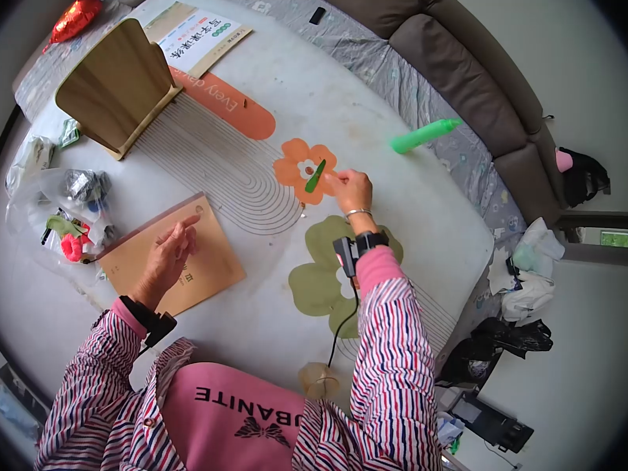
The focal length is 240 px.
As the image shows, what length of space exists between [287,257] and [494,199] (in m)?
1.36

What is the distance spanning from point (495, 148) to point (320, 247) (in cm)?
136.0

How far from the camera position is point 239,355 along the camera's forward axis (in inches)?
17.81

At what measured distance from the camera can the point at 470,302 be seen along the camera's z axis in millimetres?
1110

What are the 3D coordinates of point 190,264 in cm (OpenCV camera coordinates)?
(-23.3, 5.5, 41.2)

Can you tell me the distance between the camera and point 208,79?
1.324 ft

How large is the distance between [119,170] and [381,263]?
52.1 cm

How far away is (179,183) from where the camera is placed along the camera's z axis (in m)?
0.40

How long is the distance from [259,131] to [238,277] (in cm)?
29.4

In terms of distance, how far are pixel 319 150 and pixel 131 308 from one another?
1.508ft

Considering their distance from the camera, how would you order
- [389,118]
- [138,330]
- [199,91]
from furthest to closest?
[389,118]
[199,91]
[138,330]

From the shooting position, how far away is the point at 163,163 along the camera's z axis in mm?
389

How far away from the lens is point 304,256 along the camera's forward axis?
1.589 feet

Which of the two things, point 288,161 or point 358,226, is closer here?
point 358,226

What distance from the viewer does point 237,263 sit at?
1.480ft

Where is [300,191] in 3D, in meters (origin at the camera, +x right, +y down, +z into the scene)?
(-0.027, -0.087, 0.475)

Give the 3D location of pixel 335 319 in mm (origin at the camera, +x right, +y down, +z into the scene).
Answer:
(48, 185, 510)

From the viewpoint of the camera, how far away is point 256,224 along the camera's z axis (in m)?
0.46

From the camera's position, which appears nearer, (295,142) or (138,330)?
(138,330)

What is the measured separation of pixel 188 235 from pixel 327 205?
27.8 cm

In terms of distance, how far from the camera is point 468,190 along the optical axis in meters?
1.05

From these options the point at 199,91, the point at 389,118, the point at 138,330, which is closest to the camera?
the point at 138,330

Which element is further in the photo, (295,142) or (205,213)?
(295,142)
